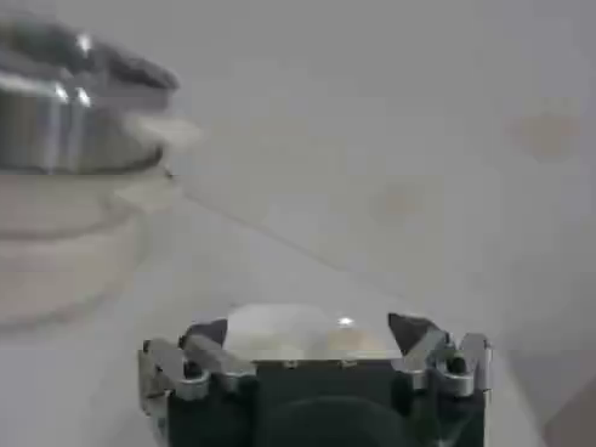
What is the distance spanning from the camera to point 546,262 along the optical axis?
61.2 cm

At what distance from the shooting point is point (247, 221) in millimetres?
691

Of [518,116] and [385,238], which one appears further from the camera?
[385,238]

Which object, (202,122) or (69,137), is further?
(202,122)

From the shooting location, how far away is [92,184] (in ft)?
1.06

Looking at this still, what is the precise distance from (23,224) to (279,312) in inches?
10.61

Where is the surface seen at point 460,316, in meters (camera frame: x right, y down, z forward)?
(0.271, 0.155, 0.668)

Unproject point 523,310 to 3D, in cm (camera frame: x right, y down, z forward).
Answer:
(36.2, 13.9, 64.2)

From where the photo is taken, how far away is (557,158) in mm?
565

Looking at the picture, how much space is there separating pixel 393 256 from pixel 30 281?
19.78 inches

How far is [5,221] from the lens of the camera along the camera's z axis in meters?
0.30

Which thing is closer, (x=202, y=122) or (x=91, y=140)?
(x=91, y=140)

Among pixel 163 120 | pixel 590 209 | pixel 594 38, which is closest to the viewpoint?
pixel 163 120

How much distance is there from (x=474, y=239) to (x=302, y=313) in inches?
12.33

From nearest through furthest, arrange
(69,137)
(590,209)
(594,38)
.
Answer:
(69,137), (594,38), (590,209)

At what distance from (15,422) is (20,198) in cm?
15.9

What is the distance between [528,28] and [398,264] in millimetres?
372

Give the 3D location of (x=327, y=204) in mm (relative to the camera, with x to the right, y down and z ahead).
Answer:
(47, -30, 653)

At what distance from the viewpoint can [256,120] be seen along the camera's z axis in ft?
2.08

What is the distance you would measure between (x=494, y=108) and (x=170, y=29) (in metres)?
0.50

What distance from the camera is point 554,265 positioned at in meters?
0.61

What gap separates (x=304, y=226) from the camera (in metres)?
0.67

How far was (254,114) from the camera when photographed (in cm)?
63.2
